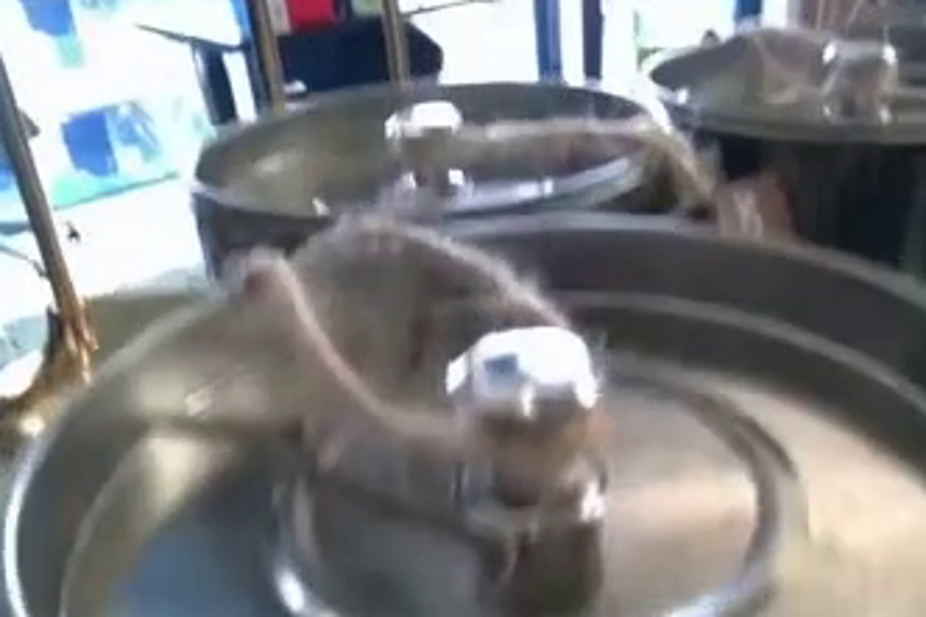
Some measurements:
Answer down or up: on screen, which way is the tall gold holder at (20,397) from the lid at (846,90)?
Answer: down
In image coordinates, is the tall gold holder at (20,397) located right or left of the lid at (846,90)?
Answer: left
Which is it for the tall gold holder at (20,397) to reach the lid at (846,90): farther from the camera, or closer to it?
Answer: closer
